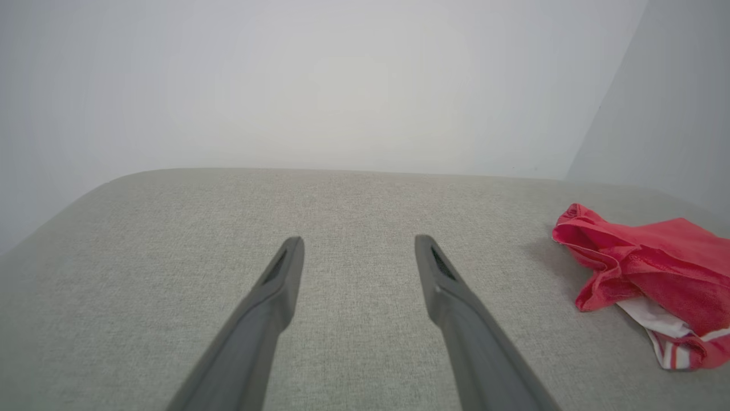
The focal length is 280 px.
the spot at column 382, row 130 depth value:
61.9 cm
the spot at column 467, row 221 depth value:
33.3 cm
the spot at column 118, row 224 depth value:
30.4 cm
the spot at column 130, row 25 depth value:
46.1 cm
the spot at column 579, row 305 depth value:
23.8 cm
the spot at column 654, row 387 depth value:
18.9 cm
